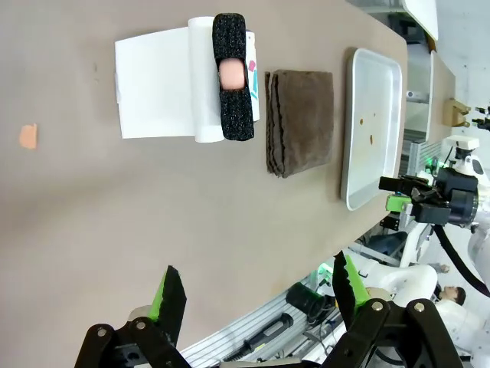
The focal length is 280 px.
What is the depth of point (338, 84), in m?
0.499
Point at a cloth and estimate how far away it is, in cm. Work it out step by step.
Location: (300, 122)
Edge pixels: (299, 71), (299, 172)
Span in pixels = 172 - 71 = 101 px
Physical span: about 16.9 cm
Distance from the camera = focal length * physical span / span in pixels = 280 * 16.9 / 101 = 46.9 cm
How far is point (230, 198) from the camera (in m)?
0.391
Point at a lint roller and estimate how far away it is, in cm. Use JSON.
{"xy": [231, 77], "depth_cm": 16.0}
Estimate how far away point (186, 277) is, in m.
0.375
